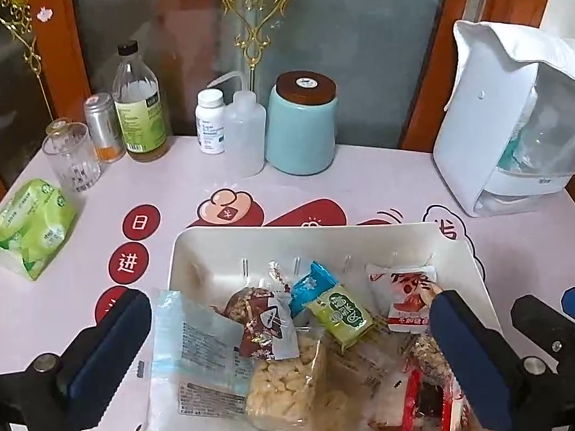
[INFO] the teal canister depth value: 43.6 centimetres
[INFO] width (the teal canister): 9.8 centimetres
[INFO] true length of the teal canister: 15.6 centimetres
